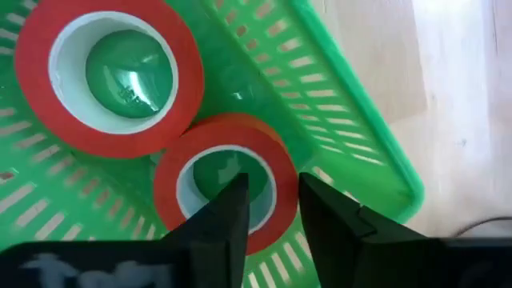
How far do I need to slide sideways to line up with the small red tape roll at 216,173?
3.1 cm left.
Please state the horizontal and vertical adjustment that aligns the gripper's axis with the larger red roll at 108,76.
7.5 cm left; 4.3 cm up.
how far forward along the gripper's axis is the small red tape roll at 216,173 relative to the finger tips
2.5 cm.
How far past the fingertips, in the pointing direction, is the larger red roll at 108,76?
2.0 cm.
